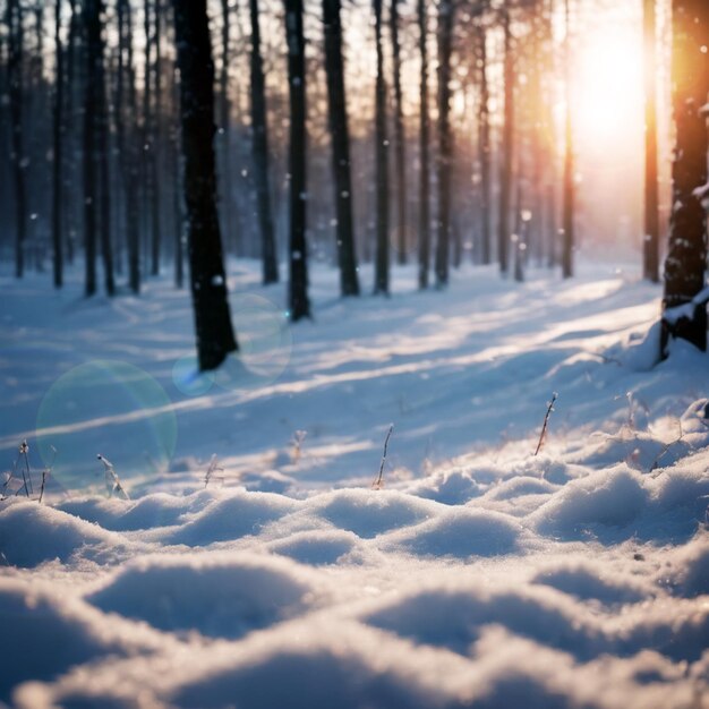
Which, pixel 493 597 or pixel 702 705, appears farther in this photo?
pixel 493 597

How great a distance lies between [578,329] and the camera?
8.98 m

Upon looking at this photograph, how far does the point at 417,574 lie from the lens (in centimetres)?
186

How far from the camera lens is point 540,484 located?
2824 millimetres

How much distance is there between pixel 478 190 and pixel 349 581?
1626 inches

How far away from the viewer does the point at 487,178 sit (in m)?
26.6

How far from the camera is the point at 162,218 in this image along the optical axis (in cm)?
5072

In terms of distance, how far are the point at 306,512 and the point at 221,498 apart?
455mm

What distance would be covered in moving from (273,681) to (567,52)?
2485cm

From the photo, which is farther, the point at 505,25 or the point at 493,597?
the point at 505,25

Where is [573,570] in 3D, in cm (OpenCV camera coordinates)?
(67, 66, 183)

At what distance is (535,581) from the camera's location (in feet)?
5.84

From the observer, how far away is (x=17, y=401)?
813cm

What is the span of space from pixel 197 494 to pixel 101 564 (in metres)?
0.80

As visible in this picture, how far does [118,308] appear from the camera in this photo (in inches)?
717

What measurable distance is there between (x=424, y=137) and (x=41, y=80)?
34.0 m

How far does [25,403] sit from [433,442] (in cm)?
583

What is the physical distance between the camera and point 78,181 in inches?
2023

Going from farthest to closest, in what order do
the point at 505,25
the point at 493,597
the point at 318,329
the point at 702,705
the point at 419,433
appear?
1. the point at 505,25
2. the point at 318,329
3. the point at 419,433
4. the point at 493,597
5. the point at 702,705

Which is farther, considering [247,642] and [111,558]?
[111,558]

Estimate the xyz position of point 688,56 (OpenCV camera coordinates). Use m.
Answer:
(3.01, -2.69, 5.38)

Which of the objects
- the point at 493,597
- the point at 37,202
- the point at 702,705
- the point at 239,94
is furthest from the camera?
the point at 37,202

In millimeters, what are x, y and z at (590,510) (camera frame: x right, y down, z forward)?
(951, 627, 2398)
